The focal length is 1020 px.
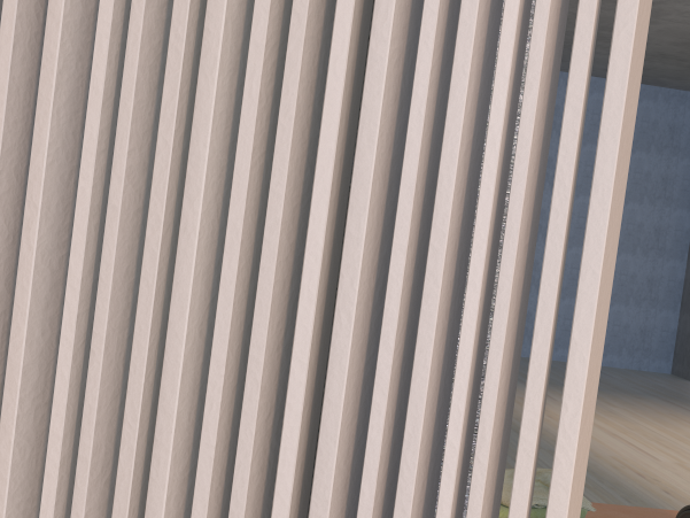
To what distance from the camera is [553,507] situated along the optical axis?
76 centimetres

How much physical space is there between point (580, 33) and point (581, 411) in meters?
0.28

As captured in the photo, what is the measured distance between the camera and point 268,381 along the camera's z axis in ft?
2.42

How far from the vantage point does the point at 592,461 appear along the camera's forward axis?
5154mm

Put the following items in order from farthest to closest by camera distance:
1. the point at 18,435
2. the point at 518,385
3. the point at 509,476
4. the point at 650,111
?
the point at 650,111, the point at 518,385, the point at 509,476, the point at 18,435

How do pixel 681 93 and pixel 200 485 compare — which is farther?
pixel 681 93

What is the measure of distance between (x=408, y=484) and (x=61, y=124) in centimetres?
36

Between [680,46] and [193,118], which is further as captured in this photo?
[680,46]

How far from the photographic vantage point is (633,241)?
32.4 ft

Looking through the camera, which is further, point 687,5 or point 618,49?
point 687,5

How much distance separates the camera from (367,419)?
781 millimetres

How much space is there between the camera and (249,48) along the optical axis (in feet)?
2.36

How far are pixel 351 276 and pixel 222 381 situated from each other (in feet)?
0.39

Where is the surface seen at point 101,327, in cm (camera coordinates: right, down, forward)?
(-17, 5, 71)

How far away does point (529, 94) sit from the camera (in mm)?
740

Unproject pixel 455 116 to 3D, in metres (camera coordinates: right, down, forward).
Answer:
(0.08, -0.10, 0.73)

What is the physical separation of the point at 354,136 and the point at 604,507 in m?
3.77

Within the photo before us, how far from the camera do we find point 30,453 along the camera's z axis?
0.73 meters

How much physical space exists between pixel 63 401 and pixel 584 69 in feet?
1.45

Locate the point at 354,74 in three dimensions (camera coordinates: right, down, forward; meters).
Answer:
(0.01, -0.14, 0.75)

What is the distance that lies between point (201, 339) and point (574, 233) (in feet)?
30.8

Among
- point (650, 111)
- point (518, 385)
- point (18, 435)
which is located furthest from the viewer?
point (650, 111)

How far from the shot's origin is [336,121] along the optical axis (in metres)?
0.72
